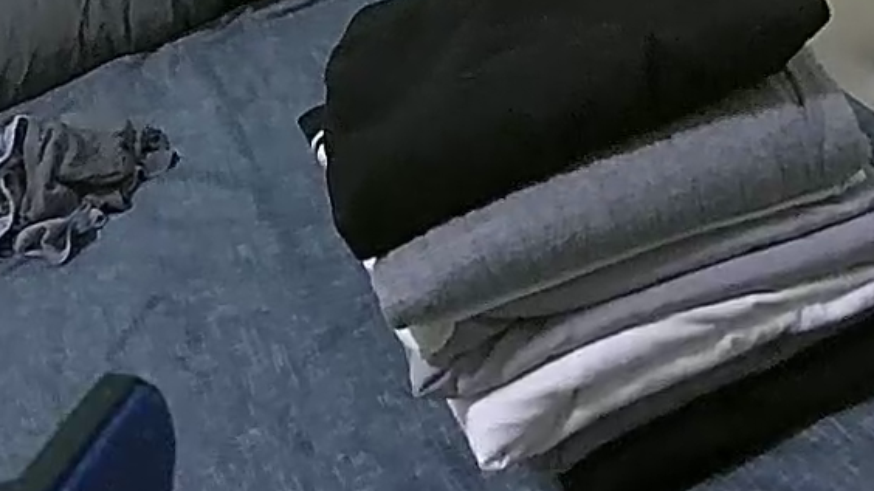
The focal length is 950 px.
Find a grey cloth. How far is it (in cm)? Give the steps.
Pixel: (783, 137)
Opposite edges: (390, 322), (853, 106)
Size in pixels = √((853 − 390)² + (322 − 106)²) = 511 px
Physical size ≈ 23.3 cm
Distance from the camera = focal length × physical size ÷ size in pixels = 950 × 23.3 ÷ 511 = 43.3 cm
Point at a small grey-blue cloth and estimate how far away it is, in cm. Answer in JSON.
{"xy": [42, 186], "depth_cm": 77.0}
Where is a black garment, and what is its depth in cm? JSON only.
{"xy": [584, 19], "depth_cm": 43.8}
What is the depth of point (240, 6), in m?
1.117
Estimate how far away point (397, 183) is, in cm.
39.6
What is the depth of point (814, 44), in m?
0.727
